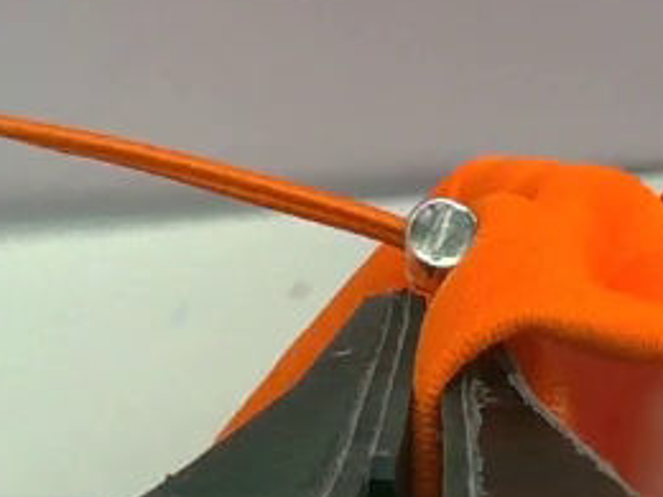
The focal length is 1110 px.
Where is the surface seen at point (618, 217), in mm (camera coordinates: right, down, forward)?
(37, -4, 138)

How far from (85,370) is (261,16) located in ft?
0.835

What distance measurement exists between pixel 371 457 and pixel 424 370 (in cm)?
2.2

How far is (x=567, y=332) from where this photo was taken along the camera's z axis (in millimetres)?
115

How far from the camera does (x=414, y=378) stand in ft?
0.359

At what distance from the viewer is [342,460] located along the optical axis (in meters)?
0.089

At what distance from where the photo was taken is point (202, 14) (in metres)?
0.681

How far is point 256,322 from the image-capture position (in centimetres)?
78.2

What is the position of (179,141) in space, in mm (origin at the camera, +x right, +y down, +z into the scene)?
(-100, -74, 770)

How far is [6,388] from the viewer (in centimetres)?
72.6

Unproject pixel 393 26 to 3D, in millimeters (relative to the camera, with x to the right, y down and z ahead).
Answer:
(43, -146, 721)

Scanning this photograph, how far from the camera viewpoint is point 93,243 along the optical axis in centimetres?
80.6

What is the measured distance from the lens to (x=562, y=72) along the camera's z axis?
2.591 ft

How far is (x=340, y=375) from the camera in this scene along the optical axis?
0.363ft

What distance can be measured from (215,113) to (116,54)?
86 millimetres

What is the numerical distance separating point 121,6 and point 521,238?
22.56 inches

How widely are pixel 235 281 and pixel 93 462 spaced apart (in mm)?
165

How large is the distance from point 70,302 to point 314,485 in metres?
0.709
